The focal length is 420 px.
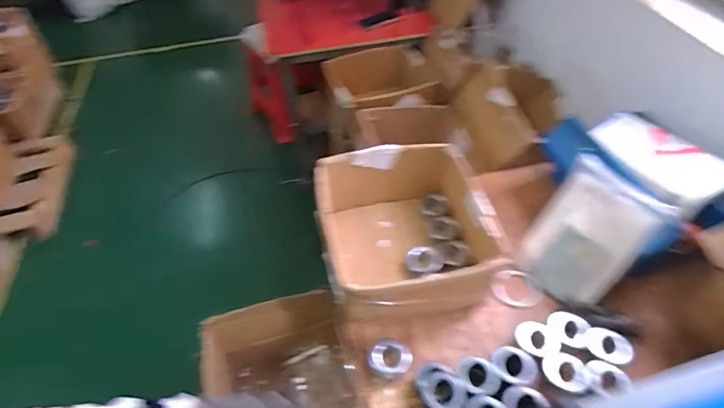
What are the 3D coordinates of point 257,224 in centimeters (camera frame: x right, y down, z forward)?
(-52.3, 10.5, 212.4)

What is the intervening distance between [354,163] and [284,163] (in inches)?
41.83

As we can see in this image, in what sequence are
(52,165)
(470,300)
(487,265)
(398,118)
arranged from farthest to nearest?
(52,165) → (398,118) → (470,300) → (487,265)

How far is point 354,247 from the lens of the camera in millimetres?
1009

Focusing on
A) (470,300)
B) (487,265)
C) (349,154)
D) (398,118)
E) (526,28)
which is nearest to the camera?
(487,265)

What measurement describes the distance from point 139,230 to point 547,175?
189.1 cm

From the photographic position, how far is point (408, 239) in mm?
1018

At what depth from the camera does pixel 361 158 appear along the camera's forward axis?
3.147ft

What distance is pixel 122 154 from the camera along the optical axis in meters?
2.138

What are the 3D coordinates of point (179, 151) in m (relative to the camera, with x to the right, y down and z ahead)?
(-0.933, -0.266, 2.164)

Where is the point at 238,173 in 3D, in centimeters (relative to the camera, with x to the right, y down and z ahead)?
(-59.9, -14.9, 205.5)

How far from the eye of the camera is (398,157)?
96.9 centimetres

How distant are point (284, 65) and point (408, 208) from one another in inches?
50.77

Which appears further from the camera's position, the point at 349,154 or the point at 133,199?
the point at 133,199

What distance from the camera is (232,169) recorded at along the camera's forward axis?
6.815 feet

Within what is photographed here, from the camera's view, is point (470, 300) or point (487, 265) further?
point (470, 300)

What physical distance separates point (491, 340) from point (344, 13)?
1.469 m

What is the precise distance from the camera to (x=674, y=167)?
87.0 cm

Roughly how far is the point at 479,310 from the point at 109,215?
1.880 meters

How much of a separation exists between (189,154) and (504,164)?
160.4 centimetres

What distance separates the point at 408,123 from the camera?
52.34 inches

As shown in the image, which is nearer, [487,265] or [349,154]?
[487,265]

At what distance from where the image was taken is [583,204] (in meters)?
0.875
